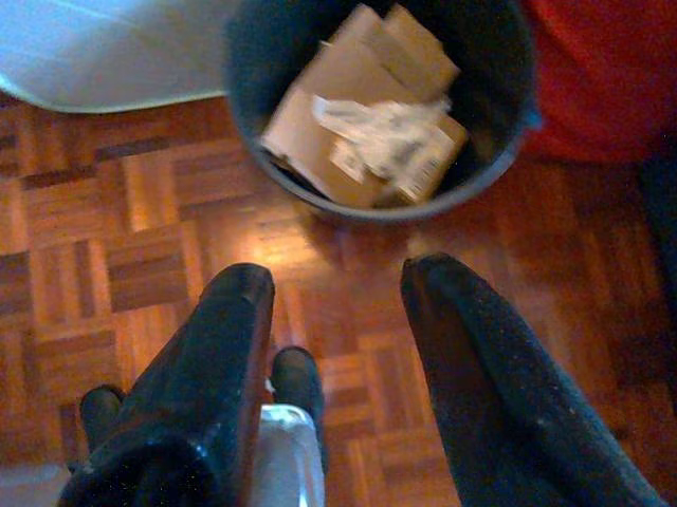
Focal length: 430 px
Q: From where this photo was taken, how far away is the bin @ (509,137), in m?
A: Measured from the camera, the bin @ (509,137) is 0.390m away.
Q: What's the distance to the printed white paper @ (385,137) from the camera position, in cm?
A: From the viewpoint of this photo, the printed white paper @ (385,137) is 51.8cm away.
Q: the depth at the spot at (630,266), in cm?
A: The depth of the spot at (630,266) is 65.0cm.
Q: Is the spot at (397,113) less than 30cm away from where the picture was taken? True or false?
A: false
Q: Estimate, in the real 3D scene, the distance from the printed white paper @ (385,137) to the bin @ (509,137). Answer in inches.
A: Measured in 3D, the distance from the printed white paper @ (385,137) to the bin @ (509,137) is 6.5in.
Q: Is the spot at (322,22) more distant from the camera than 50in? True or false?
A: false
